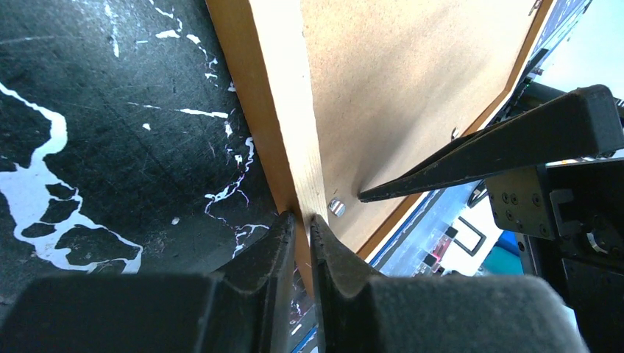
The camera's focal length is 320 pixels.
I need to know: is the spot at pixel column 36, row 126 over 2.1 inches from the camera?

Yep.

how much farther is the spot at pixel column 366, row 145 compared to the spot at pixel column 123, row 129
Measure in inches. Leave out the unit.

4

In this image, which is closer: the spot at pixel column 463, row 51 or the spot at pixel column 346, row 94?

spot at pixel column 346, row 94

